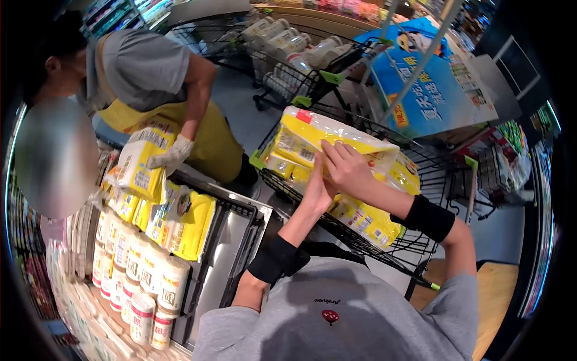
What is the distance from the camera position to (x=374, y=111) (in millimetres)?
1148

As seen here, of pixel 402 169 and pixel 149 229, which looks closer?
pixel 149 229

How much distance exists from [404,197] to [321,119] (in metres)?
0.223

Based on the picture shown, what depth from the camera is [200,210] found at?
59.5cm

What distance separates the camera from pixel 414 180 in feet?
2.310

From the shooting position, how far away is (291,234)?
0.355 m

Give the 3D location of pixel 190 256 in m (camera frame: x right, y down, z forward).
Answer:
(-0.333, 0.268, 0.562)

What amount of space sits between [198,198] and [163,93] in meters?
0.369

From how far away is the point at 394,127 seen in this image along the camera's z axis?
947 millimetres

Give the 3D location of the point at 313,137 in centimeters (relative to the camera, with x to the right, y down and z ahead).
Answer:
(5.6, -8.4, 34.9)

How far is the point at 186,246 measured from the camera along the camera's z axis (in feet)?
1.860

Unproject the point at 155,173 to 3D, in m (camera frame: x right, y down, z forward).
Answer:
(-0.322, -0.020, 0.381)

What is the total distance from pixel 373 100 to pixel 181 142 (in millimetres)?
1265

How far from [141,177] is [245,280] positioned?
33.6 centimetres

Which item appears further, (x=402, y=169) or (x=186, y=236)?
(x=402, y=169)

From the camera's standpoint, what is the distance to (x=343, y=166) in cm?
29.2

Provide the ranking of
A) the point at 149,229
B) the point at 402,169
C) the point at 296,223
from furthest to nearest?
1. the point at 402,169
2. the point at 149,229
3. the point at 296,223

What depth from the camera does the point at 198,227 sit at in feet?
1.941

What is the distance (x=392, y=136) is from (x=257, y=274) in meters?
1.250

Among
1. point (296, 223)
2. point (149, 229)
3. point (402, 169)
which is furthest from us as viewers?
point (402, 169)

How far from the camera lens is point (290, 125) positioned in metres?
0.345

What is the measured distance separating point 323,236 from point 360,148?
114.1cm

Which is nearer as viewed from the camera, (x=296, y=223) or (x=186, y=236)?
(x=296, y=223)
